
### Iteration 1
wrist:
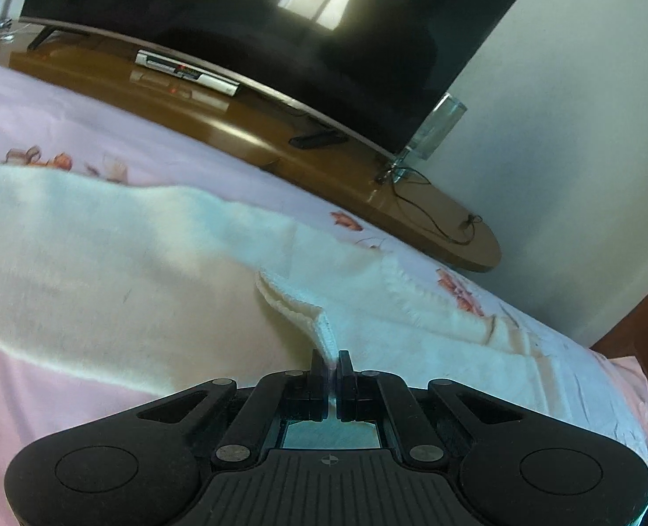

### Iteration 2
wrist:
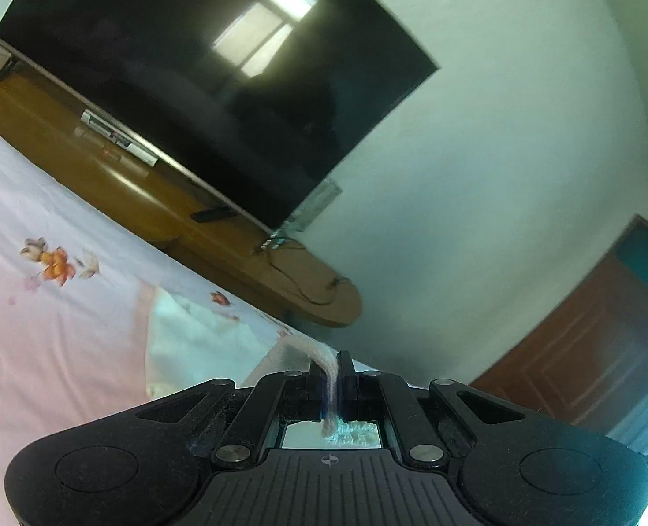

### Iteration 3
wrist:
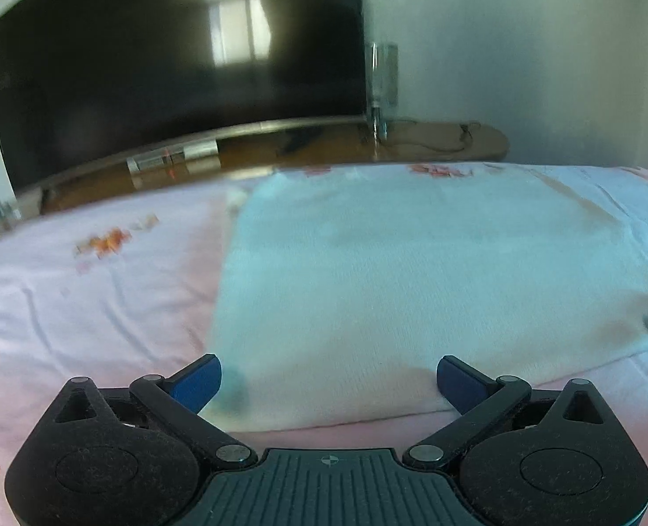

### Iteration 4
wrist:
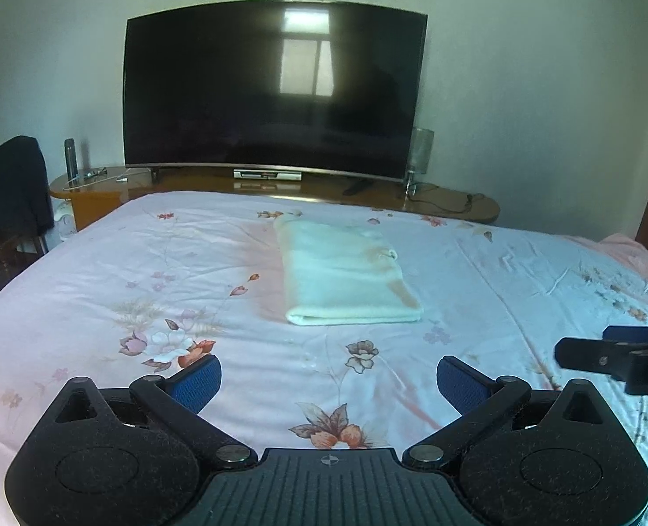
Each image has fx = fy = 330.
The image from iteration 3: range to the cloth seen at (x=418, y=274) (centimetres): 21.4
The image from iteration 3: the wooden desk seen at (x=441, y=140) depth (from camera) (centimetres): 81.5
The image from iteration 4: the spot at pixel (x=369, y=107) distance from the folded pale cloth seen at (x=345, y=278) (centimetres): 85.6
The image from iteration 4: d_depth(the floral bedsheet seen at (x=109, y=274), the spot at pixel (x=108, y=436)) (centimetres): 42.2
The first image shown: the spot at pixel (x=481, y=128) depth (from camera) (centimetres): 87.4
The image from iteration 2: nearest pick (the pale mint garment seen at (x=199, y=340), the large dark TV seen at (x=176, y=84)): pale mint garment
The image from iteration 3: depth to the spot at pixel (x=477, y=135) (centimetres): 87.6
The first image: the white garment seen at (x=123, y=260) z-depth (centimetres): 13.9
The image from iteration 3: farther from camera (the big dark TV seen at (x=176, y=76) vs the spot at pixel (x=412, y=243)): big dark TV seen at (x=176, y=76)
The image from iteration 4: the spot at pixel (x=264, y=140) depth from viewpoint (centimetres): 120.3
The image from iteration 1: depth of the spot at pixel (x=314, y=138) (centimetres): 64.7
